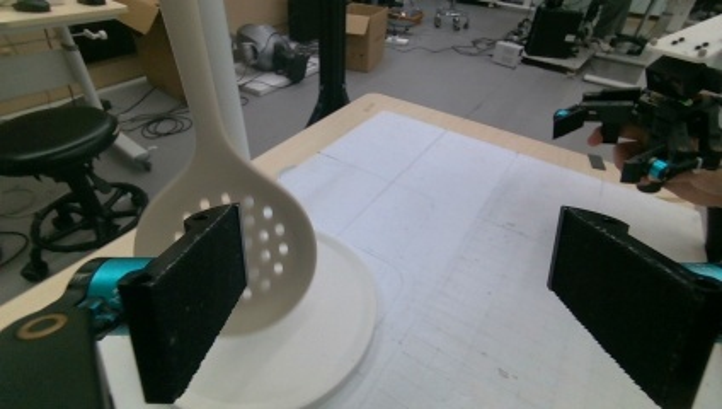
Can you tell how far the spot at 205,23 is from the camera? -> around 18.3 cm
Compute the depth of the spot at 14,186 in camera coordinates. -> around 147.0 cm
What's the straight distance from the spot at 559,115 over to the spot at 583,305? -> around 37.1 cm
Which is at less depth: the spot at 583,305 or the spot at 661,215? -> the spot at 583,305
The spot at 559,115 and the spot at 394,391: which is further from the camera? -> the spot at 559,115
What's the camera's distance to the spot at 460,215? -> around 46.9 cm
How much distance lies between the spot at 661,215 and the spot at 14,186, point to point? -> around 204.4 cm
